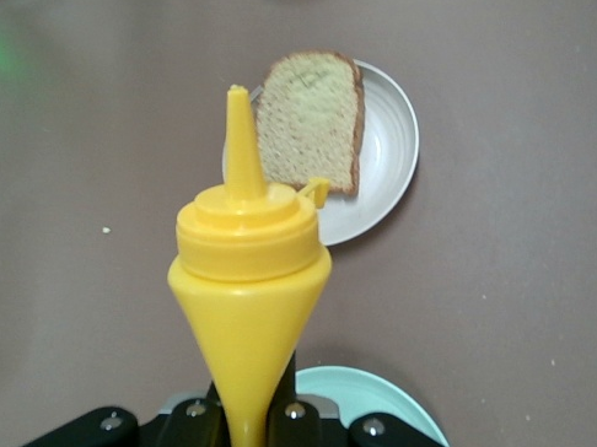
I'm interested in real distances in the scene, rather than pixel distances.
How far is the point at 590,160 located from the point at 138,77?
1.688ft

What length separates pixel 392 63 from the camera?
0.488m

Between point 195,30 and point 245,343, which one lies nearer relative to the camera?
point 245,343

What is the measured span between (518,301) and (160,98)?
17.85 inches

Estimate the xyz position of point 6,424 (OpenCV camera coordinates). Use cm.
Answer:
(-31.8, 21.9, 51.9)

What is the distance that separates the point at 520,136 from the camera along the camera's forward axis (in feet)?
1.400

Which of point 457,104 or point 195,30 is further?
point 195,30

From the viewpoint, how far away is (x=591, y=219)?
39.0 centimetres

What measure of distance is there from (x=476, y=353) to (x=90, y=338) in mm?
391

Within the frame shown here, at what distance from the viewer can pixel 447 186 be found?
17.14 inches

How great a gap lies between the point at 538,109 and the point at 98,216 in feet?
1.581

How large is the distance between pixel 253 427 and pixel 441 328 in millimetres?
310

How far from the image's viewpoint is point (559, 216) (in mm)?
398

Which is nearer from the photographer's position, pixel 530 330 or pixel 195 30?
pixel 530 330

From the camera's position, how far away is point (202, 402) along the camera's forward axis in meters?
0.123

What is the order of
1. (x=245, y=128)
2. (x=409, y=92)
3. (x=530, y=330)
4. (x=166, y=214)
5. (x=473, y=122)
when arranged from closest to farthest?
1. (x=245, y=128)
2. (x=530, y=330)
3. (x=473, y=122)
4. (x=409, y=92)
5. (x=166, y=214)

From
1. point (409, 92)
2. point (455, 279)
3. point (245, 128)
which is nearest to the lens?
point (245, 128)

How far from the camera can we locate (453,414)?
384mm

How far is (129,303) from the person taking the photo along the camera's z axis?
1.679ft

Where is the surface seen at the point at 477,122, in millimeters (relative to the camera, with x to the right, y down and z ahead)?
(168, -95, 443)

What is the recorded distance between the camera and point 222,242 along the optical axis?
0.377 ft

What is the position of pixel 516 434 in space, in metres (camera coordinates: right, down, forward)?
(0.166, 0.160, 0.367)

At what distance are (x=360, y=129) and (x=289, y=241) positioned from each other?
35.9 cm
